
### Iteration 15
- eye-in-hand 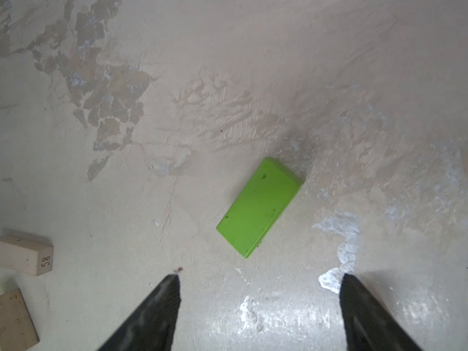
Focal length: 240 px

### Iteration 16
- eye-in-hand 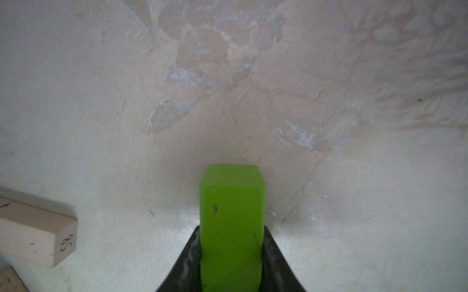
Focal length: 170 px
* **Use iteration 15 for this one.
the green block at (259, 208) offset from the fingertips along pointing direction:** 0.07 m

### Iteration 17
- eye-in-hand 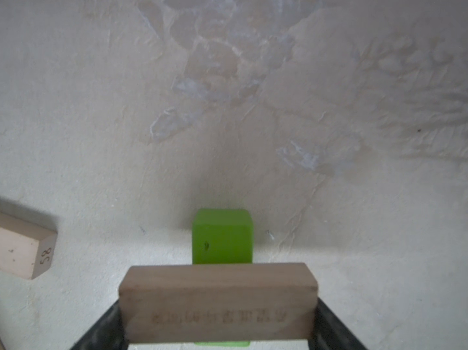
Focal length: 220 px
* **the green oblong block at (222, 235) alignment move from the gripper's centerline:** right by 0.00 m and up by 0.02 m

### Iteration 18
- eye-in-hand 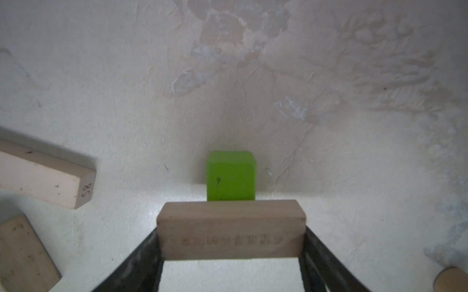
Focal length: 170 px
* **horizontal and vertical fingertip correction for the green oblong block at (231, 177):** right by 0.00 m and up by 0.03 m

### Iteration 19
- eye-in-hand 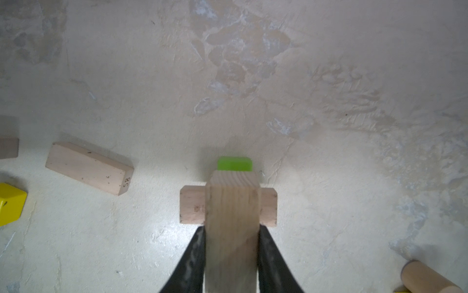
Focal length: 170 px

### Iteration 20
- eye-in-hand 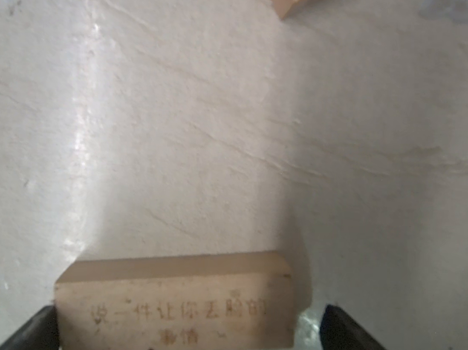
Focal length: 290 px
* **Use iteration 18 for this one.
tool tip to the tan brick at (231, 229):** 0.02 m
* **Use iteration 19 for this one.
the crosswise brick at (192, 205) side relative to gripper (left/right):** left
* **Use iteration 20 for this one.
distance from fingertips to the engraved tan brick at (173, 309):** 0.01 m
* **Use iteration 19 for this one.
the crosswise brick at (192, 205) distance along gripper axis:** 0.03 m
